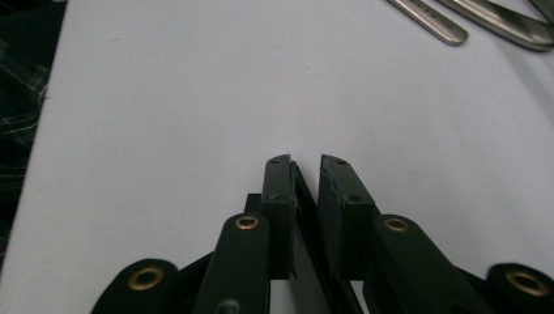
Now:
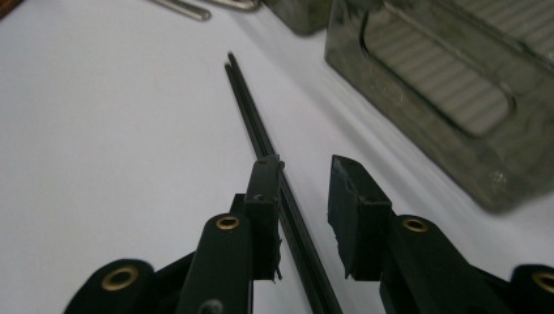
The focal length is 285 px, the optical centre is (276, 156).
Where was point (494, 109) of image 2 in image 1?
out of view
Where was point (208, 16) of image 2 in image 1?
[464, 39]
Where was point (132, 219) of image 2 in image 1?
out of view
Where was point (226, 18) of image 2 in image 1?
[492, 50]
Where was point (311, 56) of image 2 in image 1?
out of view
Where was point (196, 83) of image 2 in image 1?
[438, 161]
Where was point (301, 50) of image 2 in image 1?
out of view
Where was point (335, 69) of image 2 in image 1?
out of view
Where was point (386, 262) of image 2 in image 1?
on the gripper
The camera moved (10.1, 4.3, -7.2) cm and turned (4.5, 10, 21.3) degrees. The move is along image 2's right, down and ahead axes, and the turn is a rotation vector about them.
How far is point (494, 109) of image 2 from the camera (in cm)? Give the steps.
Match in image 1: out of view, so can't triangulate
Depth by eye ~ 11.7 cm
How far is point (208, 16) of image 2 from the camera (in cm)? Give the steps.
Match in image 1: (464, 39)
Lens distortion: small
Corrected for the turn = (464, 39) rotated by (-4.5, -10, -21.3) degrees = (352, 27)
Disparity in x = 352 - 208 = 144 px
Pixels from centre = 352 - 276 = 76 px
Depth = (focal length * move right - pixels from centre * move ahead) / disparity = (285 * 10.1 - 76 * (-7.2)) / 144 = (2878.5 - (-547.2)) / 144 = 3425.7 / 144 = 23.8 cm
